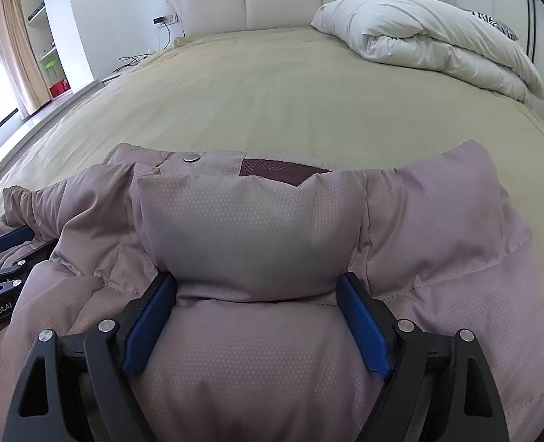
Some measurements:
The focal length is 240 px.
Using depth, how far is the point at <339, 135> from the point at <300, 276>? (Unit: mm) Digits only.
197
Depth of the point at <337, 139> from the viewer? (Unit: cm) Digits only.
24.3
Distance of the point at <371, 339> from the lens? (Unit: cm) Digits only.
7.4
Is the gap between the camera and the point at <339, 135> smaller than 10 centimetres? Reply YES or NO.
NO
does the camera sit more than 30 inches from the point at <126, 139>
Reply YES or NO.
NO
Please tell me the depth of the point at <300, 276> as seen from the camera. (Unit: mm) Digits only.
104
